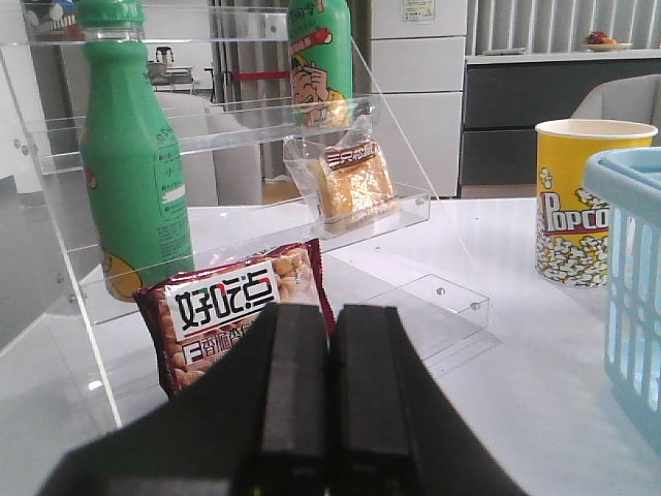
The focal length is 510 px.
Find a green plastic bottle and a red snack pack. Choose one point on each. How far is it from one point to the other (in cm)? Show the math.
Green plastic bottle: at (129, 147), depth ≈ 34.0 cm
Red snack pack: at (196, 312), depth ≈ 34.2 cm
Difference in the image plane ≈ 11.9 cm
Depth difference = 34.2 − 34.0 = 0.2 cm
Distance = √(difference in the image plane² + depth difference²) = √(11.9² + 0.2²) = 11.9 cm
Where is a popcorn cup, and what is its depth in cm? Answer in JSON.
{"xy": [572, 217], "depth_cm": 55.8}
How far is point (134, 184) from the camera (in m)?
0.347
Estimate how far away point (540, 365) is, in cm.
44.9
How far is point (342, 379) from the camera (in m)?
0.085
